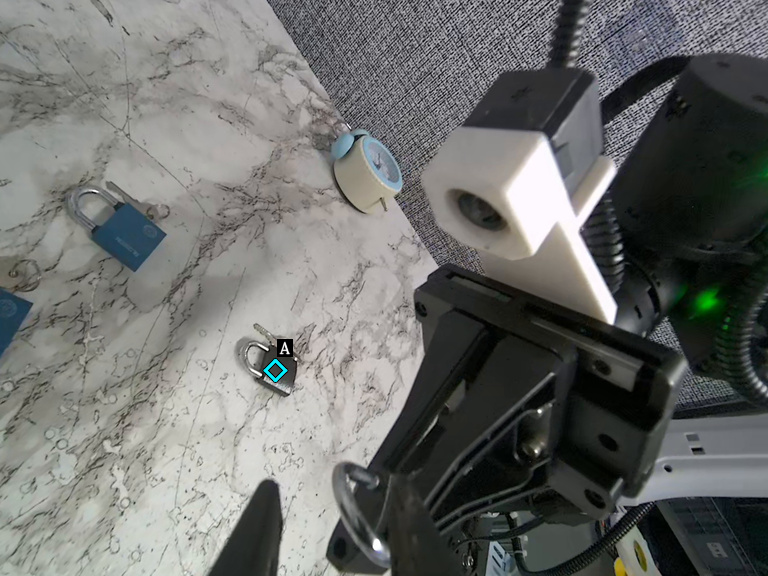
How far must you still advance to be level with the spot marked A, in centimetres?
Approx. 19.3 cm.

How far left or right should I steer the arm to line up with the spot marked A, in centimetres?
4.3 cm left.

